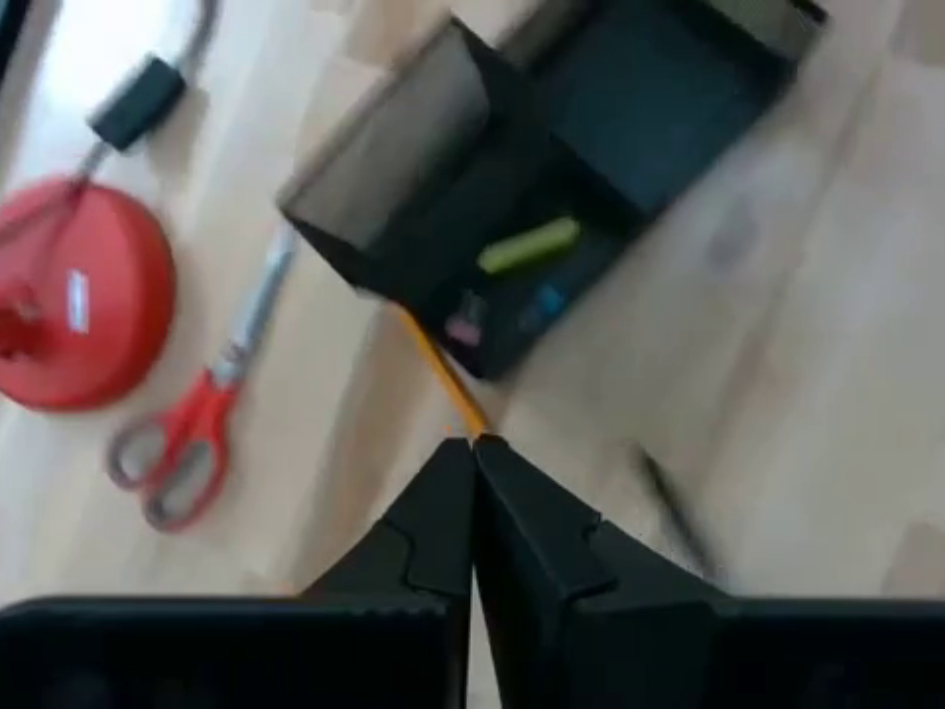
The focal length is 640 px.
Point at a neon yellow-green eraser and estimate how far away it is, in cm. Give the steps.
Position in the image: (552, 237)
Endpoints: (479, 265), (580, 226)
Apparent span = √((580 − 479)² + (265 − 226)²) = 108 px
Physical span ≈ 5.2 cm
Depth = focal length × physical span ÷ apparent span = 640 × 5.2 ÷ 108 = 30.8 cm
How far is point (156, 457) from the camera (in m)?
0.382
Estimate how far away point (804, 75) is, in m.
0.299
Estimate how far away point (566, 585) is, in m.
0.062
